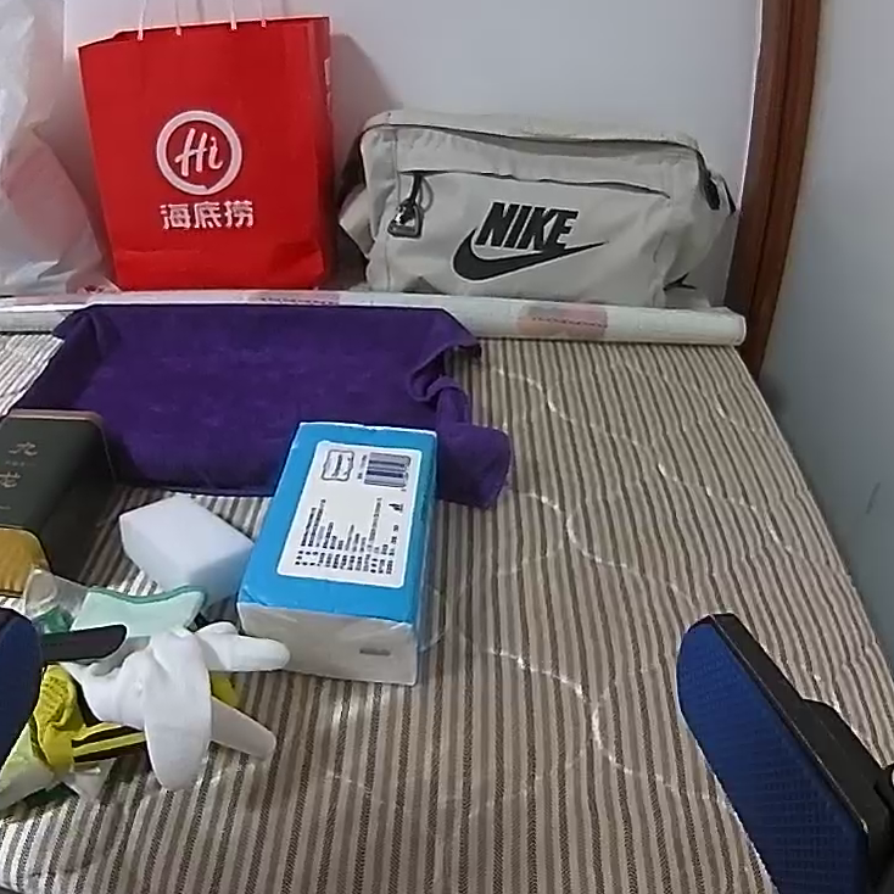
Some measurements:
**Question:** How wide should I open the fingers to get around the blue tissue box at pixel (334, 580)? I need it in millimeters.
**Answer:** 91 millimeters

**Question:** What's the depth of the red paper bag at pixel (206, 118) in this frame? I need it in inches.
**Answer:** 26.2 inches

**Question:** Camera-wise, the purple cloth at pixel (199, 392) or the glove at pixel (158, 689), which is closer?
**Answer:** The glove

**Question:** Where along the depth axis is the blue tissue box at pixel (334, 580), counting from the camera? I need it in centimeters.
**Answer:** 36.8 centimeters

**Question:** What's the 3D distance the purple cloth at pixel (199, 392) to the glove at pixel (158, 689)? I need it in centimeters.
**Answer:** 34.4 centimeters

